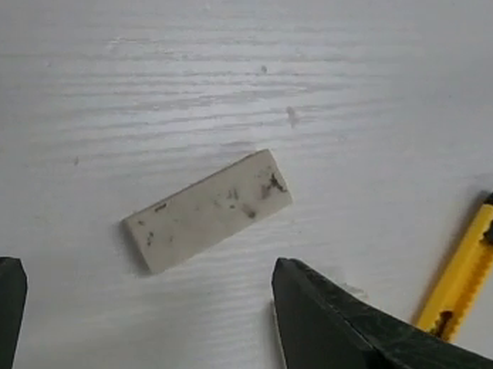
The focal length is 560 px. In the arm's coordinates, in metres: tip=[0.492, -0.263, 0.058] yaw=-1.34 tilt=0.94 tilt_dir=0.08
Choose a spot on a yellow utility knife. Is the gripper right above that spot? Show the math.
Yellow utility knife: pixel (453, 294)
Spot straight below the gripper: (128, 261)
Gap right in the picture: about 0.122 m
Gap up in the picture: about -0.014 m
Picture right, in the arm's axes = (cos(yaw), sin(yaw)) = (cos(-1.34), sin(-1.34)) = (0.229, -0.973)
Picture up, in the arm's axes = (-sin(yaw), cos(yaw)) = (0.973, 0.229)
Move = gap right * picture right + gap up * picture up = 0.122 * (0.229, -0.973) + (-0.014) * (0.973, 0.229) = (0.014, -0.122) m
Target = tip + move = (0.492, -0.263) + (0.014, -0.122) = (0.506, -0.385) m
Length of the move = sqrt(0.014^2 + (-0.122)^2) = 0.123 m
Lined up (within 0.02 m)? 0.123 >= 0.02, so no
